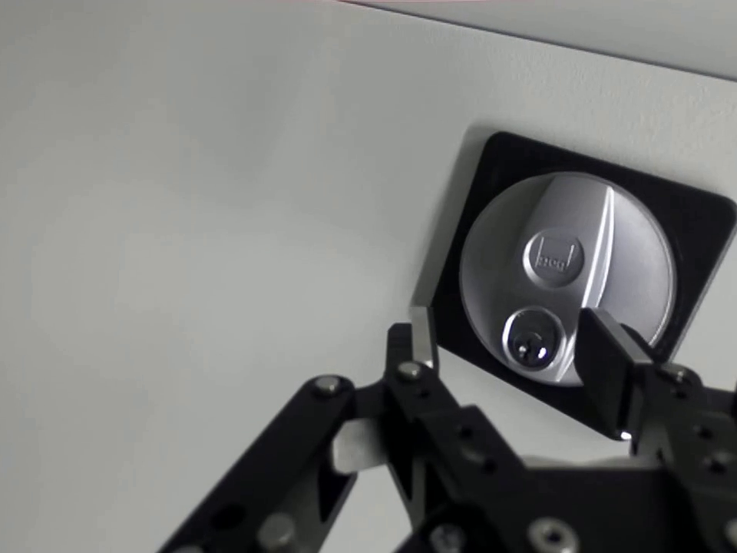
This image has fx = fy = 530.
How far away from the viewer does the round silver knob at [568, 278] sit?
17.8 cm.
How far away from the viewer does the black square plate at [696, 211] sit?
16.6 cm.
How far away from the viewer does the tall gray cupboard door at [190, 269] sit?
30.6 cm.
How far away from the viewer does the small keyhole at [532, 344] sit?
18.4 cm.
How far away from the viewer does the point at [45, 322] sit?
39.5 cm.
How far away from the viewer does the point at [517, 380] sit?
19.9 cm.
